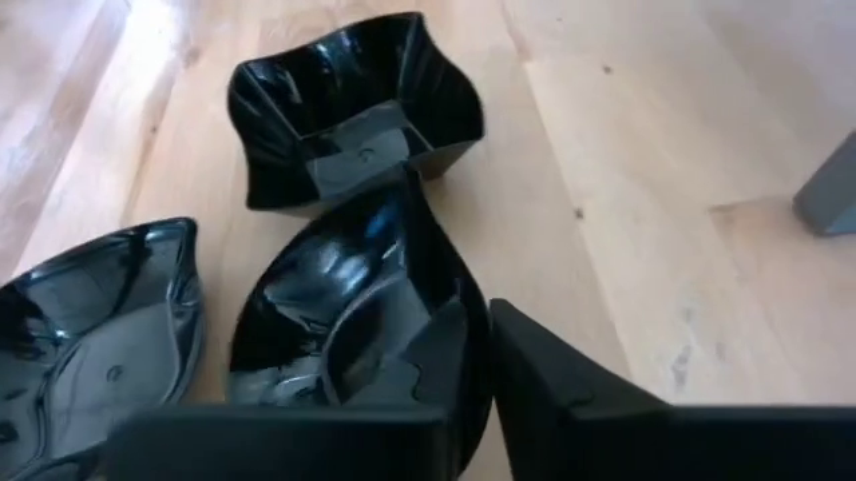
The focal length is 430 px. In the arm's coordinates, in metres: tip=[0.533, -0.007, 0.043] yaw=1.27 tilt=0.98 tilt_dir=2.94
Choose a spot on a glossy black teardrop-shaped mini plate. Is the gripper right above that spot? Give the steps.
Glossy black teardrop-shaped mini plate: at (367, 278)
Where the gripper would land: (476, 363)
Offset right in the image ≈ -0.028 m
Offset up in the image ≈ 0.017 m
Image right, in the arm's axes = (cos(yaw), sin(yaw)) = (cos(1.27), sin(1.27)) = (0.296, 0.955)
Image up, in the arm's axes = (-sin(yaw), cos(yaw)) = (-0.955, 0.296)
Move = offset right * image right + offset up * image up = -0.028 * (0.296, 0.955) + 0.017 * (-0.955, 0.296) = (-0.025, -0.022) m
Target = tip + move = (0.533, -0.007) + (-0.025, -0.022) = (0.508, -0.029) m
Distance to move = sqrt((-0.025)^2 + (-0.022)^2) = 0.033 m
Lined up (within 0.02 m)? 0.033 >= 0.02, so no
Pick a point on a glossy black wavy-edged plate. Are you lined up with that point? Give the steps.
Glossy black wavy-edged plate: at (357, 104)
Where the gripper would land: (476, 363)
Offset right in the image ≈ -0.044 m
Offset up in the image ≈ 0.115 m
Image right, in the arm's axes = (cos(yaw), sin(yaw)) = (cos(1.27), sin(1.27)) = (0.296, 0.955)
Image up, in the arm's axes = (-sin(yaw), cos(yaw)) = (-0.955, 0.296)
Move = offset right * image right + offset up * image up = -0.044 * (0.296, 0.955) + 0.115 * (-0.955, 0.296) = (-0.123, -0.008) m
Target = tip + move = (0.533, -0.007) + (-0.123, -0.008) = (0.410, -0.015) m
Distance to move = sqrt((-0.123)^2 + (-0.008)^2) = 0.123 m
Lined up (within 0.02 m)? 0.123 >= 0.02, so no
